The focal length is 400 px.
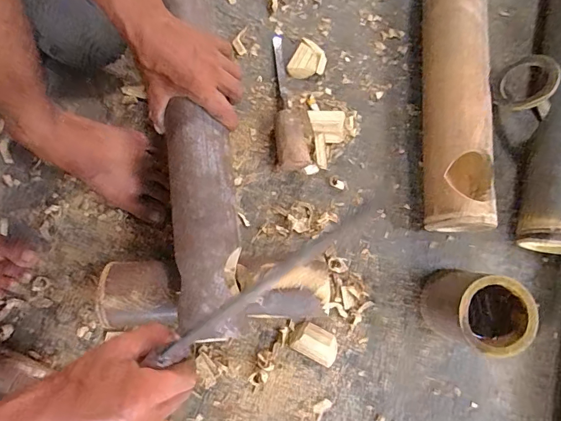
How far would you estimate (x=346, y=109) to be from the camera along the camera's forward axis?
59.9 cm

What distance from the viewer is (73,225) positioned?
53.7 centimetres

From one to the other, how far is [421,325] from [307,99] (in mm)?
355

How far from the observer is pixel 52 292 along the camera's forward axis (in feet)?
1.706

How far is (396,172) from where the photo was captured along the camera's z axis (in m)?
0.589

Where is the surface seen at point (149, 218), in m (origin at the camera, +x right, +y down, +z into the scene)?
(-0.177, 0.011, 0.536)

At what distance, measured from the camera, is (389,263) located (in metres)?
0.569

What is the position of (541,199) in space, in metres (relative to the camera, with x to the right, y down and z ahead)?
(0.349, -0.015, 0.559)

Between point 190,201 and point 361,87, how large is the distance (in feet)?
1.069

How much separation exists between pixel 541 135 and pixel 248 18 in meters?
0.460

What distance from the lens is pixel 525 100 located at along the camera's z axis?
23.24 inches

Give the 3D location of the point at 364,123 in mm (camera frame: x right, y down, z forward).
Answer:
(122, -127, 598)

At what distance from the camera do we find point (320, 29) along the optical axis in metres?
0.622

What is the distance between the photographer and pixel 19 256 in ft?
1.695

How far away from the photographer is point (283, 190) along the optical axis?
1.871 ft

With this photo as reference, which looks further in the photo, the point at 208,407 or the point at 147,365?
the point at 208,407

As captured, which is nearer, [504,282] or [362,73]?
[504,282]

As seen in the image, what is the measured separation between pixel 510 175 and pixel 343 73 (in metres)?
0.288

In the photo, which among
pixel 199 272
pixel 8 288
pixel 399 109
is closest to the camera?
pixel 199 272

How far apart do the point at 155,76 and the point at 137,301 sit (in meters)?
0.263

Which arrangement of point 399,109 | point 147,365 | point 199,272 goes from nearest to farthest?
point 147,365, point 199,272, point 399,109

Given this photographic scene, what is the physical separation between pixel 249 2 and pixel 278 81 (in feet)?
0.472
